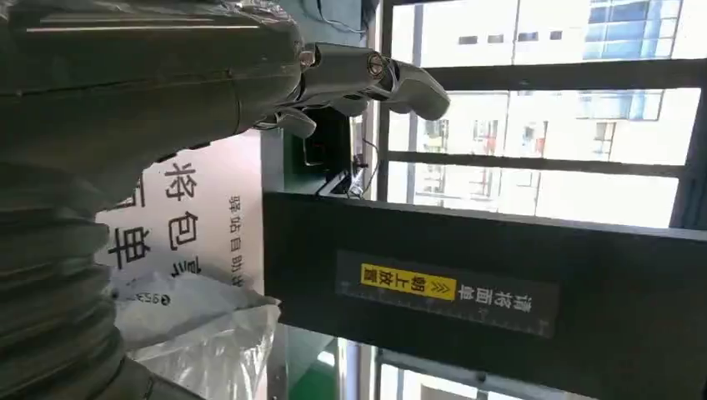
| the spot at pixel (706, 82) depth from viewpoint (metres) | 2.08 |
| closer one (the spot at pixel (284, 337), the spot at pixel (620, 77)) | spot at pixel (284, 337) |
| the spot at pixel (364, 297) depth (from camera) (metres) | 0.35 |
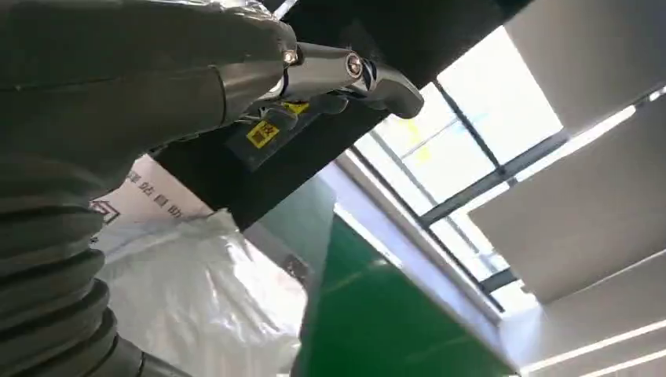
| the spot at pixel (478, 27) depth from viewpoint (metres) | 0.28 |
